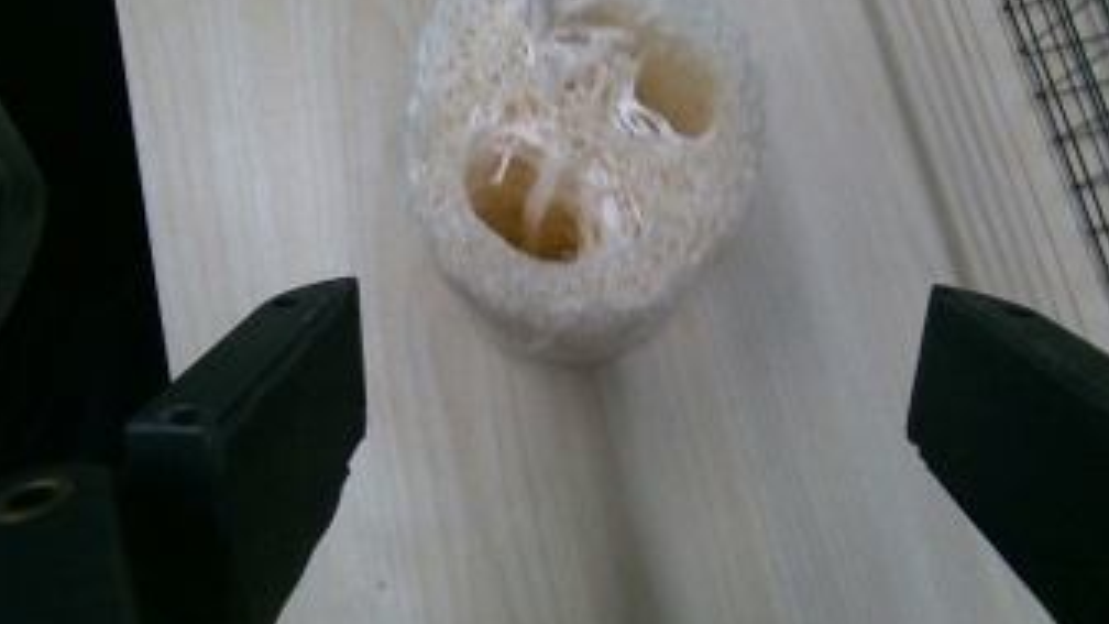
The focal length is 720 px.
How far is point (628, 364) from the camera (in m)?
0.186
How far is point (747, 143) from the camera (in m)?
0.118
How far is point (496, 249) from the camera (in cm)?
11.4
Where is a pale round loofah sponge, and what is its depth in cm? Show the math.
Pixel: (585, 130)
Endpoints: (410, 102), (744, 206)
Size in pixels = sqrt((744 - 410)^2 + (206 - 102)^2) = 350 px
Real size: about 5.7 cm
Depth = focal length * real size / size in pixels = 720 * 5.7 / 350 = 11.7 cm
